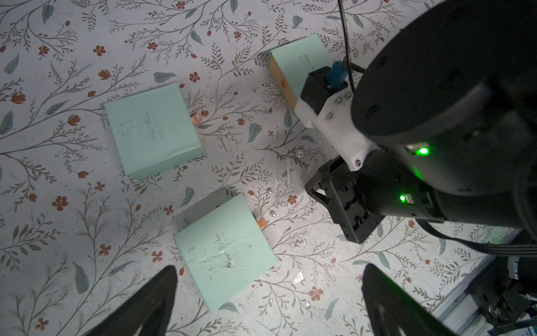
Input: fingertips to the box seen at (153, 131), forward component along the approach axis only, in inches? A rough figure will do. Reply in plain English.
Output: In the gripper's forward direction, the gap from the tips to the box seen at (153, 131) measures 7 in.
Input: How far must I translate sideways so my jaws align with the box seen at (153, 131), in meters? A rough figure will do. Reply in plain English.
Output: With respect to the gripper tips, the lateral displacement of the box seen at (153, 131) is 0.14 m left.
